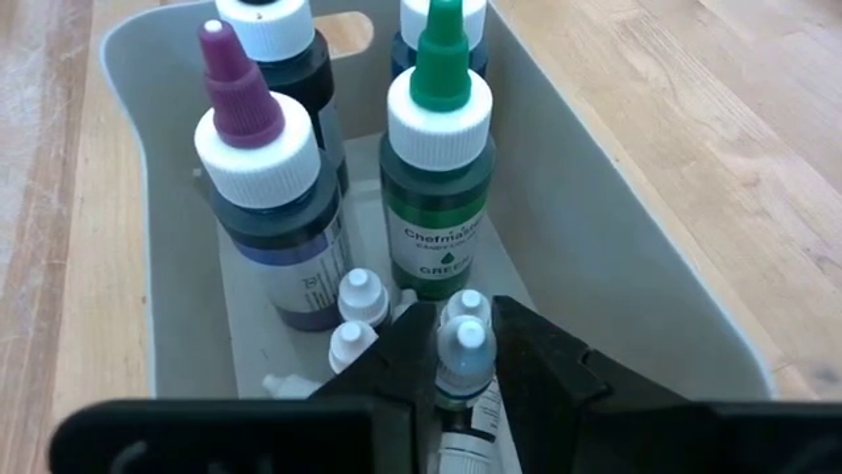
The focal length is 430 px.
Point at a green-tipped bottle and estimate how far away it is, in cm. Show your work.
Pixel: (437, 163)
Endpoints: (380, 150), (494, 150)
Size in pixels = 494 - 380 = 114 px
Physical size ~ 3.3 cm
Depth = focal length * physical size / size in pixels = 430 * 3.3 / 114 = 12.4 cm
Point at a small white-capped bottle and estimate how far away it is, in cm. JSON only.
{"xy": [463, 358], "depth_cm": 9.0}
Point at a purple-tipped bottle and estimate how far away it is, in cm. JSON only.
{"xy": [265, 186], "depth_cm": 10.1}
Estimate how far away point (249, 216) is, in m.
0.109
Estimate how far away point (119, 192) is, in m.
0.207
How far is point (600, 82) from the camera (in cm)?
26.2
